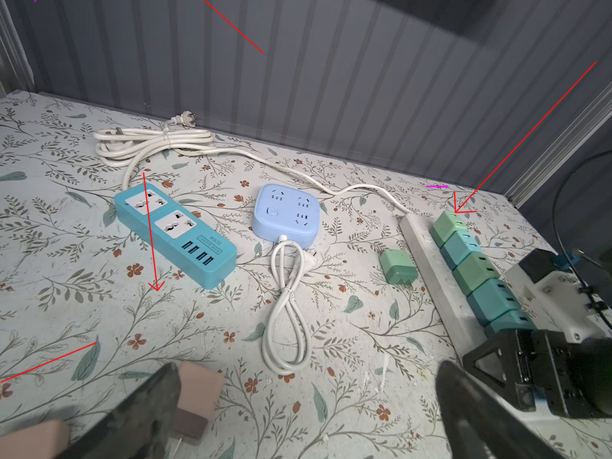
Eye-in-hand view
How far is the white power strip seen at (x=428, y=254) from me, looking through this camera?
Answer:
Close to 0.403 m.
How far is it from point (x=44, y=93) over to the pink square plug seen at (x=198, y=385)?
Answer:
My estimate is 0.609 m.
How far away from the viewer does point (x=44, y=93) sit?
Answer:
Point (x=44, y=93) sits about 0.490 m away.
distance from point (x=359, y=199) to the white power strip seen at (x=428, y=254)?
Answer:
Close to 0.168 m.
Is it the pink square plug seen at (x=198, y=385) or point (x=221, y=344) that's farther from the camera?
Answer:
Point (x=221, y=344), by depth.
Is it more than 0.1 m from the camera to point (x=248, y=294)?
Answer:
Yes.
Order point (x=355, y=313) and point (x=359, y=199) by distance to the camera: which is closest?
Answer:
The closer one is point (x=355, y=313).
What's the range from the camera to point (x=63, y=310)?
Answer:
Its depth is about 0.245 m.
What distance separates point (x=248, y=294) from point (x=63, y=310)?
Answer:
Looks like 0.173 m.
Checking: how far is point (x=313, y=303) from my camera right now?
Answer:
Maybe 0.325 m.
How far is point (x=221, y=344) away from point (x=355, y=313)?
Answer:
Around 0.165 m, point to point.
